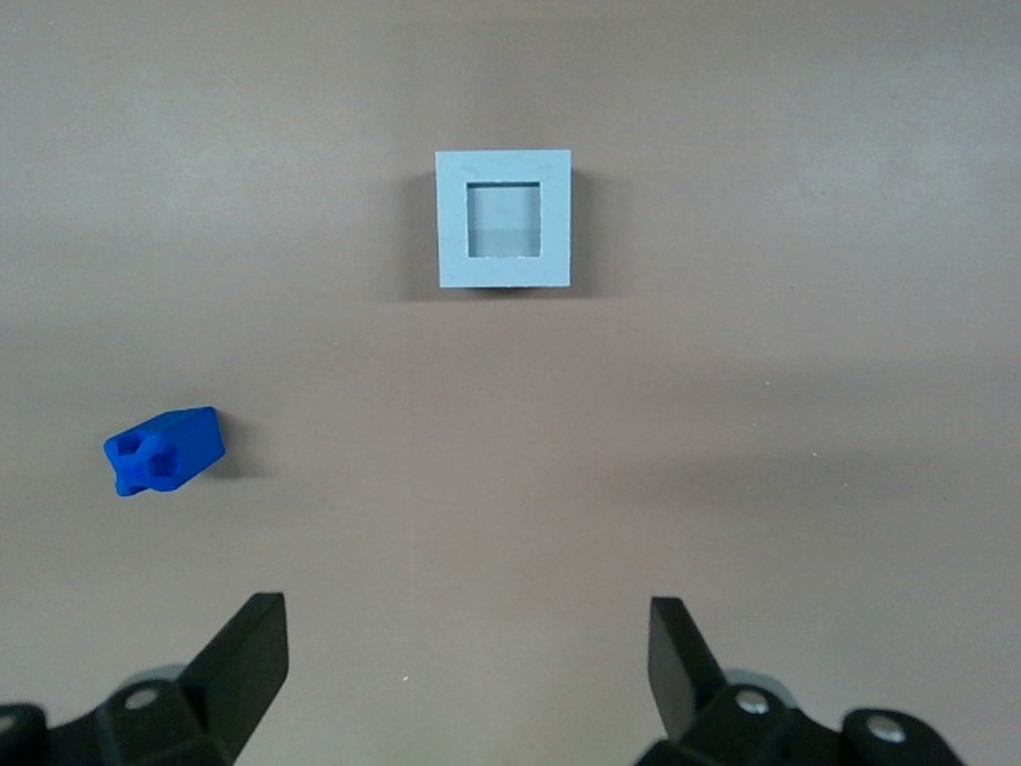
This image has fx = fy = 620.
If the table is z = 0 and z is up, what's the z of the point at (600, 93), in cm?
~0.0 centimeters.
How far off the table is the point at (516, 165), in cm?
~8.0 centimeters.
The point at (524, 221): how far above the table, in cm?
~6.8 centimeters.
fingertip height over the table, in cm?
~37.1 centimeters.
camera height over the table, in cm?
~51.0 centimeters.
